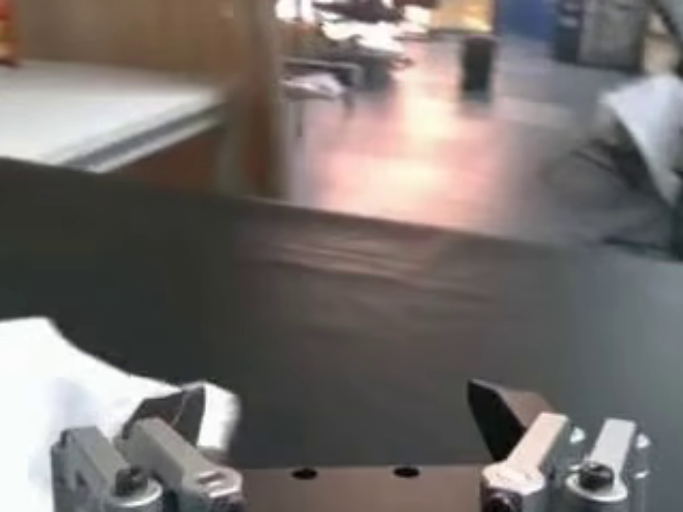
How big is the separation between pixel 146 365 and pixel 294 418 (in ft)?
0.340

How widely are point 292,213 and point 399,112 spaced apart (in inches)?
144.09

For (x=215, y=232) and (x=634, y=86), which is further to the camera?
(x=634, y=86)

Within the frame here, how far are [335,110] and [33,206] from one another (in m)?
3.689

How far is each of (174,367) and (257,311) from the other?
0.249 ft

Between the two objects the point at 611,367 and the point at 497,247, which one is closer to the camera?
the point at 611,367

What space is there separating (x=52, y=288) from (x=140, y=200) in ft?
0.562

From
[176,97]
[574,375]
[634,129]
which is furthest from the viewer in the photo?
[634,129]

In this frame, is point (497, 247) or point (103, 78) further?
point (103, 78)

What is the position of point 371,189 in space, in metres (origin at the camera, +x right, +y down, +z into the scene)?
(0.122, -0.285, 3.012)

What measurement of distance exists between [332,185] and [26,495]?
2.807m

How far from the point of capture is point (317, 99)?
14.854ft

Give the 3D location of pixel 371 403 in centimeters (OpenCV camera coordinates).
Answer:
(1.5, 7.9, 38.4)

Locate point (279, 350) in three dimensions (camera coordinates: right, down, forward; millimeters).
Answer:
(-39, 57, 430)

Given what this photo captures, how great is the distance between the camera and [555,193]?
9.713 ft

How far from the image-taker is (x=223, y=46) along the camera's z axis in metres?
1.473

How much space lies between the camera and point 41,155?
83.1 centimetres

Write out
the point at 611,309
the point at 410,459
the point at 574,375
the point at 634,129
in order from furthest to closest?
the point at 634,129 → the point at 611,309 → the point at 574,375 → the point at 410,459

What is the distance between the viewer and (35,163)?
757 mm

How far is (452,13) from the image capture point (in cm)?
562.7

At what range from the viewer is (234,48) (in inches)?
57.85

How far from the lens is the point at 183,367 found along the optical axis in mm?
414

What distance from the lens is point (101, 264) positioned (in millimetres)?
534
